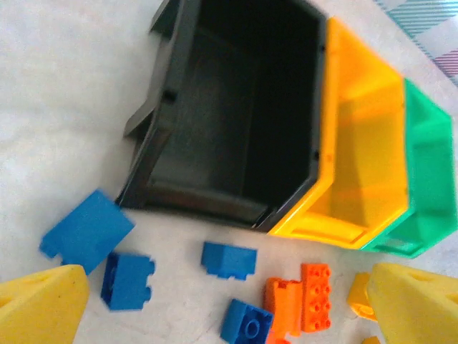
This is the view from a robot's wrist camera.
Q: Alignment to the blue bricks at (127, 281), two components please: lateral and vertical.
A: Slide 2.3 inches left and 2.2 inches down.
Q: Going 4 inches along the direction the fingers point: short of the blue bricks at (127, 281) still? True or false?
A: false
